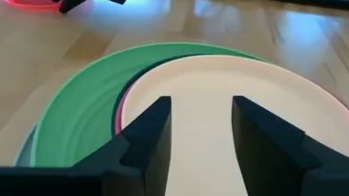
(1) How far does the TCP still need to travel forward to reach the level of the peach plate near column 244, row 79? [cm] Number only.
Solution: 17.2
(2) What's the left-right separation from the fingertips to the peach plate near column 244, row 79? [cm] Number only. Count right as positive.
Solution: 5.9
